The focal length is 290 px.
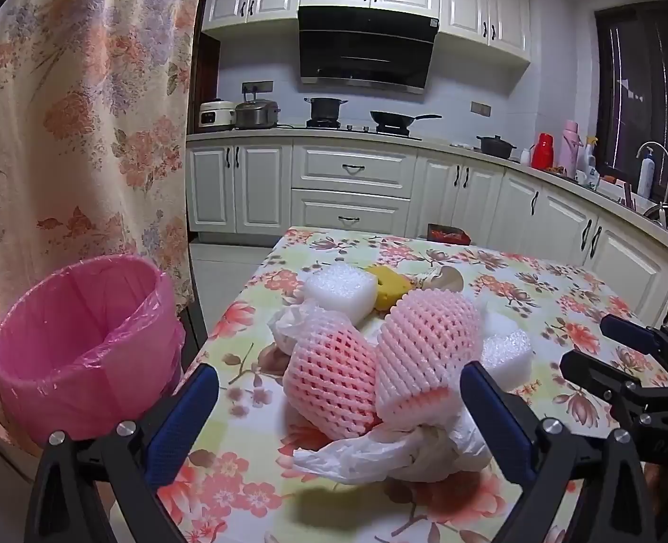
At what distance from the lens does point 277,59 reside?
5.866 ft

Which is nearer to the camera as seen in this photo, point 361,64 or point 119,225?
point 119,225

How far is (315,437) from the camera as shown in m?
0.208

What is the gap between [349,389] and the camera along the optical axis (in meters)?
0.195

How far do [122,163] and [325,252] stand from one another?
40.5 cm

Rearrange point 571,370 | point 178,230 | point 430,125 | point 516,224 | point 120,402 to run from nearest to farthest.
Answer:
1. point 571,370
2. point 120,402
3. point 178,230
4. point 516,224
5. point 430,125

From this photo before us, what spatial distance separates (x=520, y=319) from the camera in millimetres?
362

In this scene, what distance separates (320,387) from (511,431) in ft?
0.487

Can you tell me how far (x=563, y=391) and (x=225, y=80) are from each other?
8.601ft

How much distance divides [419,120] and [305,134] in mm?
951

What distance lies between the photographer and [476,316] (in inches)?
7.34

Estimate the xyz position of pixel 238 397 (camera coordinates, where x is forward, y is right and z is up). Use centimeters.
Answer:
(23.7, -8.7, -11.3)

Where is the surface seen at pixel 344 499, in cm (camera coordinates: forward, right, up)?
(16.1, 0.7, -16.1)

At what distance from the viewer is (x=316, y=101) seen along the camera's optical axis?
166.8 centimetres

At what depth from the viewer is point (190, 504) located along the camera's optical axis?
0.459 feet

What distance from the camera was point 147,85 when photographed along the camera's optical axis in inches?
14.86

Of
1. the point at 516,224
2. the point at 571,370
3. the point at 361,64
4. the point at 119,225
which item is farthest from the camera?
the point at 361,64

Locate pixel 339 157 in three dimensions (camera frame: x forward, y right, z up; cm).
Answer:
(162.6, 3.3, 67.0)

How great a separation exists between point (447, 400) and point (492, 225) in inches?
74.51

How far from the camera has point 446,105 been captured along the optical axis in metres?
1.853

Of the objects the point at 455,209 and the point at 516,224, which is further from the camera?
the point at 455,209

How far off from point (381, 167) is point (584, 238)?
117.0cm

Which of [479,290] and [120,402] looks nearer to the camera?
[120,402]
